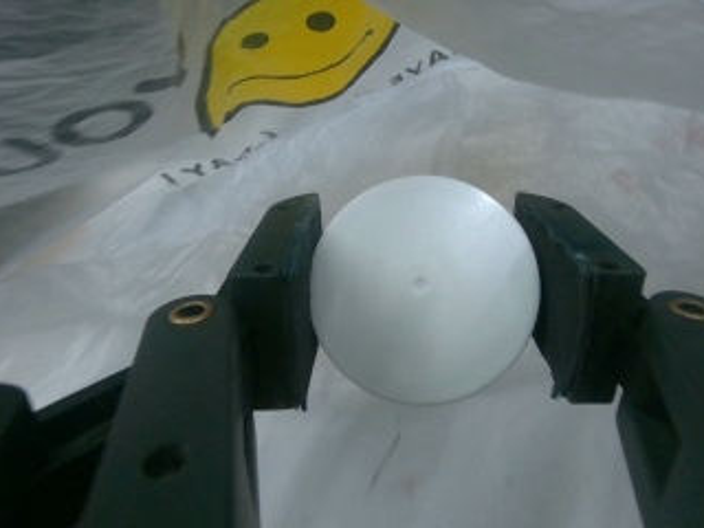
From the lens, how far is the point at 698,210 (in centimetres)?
19.4

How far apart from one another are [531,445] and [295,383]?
118mm

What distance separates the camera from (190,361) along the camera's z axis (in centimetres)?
6.8

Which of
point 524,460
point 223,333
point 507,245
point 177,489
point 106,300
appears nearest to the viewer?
point 177,489

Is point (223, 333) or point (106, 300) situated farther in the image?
point (106, 300)

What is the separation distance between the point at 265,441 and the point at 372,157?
0.17 m

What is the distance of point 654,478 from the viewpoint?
0.06 meters

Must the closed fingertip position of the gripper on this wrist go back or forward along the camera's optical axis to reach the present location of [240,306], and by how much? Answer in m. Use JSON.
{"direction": "back", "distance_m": 0.024}

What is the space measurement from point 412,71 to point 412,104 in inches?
1.50

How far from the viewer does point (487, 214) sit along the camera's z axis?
9.7 centimetres

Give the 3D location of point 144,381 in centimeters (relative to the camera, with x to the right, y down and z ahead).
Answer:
(-2.7, 1.5, 6.4)

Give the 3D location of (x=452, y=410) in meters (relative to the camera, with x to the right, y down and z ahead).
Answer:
(0.040, 0.058, 0.187)

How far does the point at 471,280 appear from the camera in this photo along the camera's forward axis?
93 millimetres

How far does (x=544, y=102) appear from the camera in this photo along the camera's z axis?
0.883 ft

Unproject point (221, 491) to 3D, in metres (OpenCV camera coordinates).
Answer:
(-0.013, 0.023, 0.048)

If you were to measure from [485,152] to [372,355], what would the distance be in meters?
0.20

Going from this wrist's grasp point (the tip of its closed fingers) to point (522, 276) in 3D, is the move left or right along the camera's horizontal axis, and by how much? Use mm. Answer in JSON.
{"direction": "right", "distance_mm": 20}

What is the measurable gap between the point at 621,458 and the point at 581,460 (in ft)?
0.04

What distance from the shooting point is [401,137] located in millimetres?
299

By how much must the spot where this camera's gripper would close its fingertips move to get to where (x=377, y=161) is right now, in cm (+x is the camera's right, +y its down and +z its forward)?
(0.2, -5.8, 18.6)

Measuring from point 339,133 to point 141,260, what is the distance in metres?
0.15

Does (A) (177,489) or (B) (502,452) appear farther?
(B) (502,452)

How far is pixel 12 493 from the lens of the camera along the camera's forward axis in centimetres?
6.0

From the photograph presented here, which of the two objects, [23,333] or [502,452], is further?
[23,333]

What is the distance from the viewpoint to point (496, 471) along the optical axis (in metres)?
0.17

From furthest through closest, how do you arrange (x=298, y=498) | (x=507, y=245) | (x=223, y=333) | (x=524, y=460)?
(x=298, y=498)
(x=524, y=460)
(x=507, y=245)
(x=223, y=333)

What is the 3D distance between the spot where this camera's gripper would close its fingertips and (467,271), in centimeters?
1.7
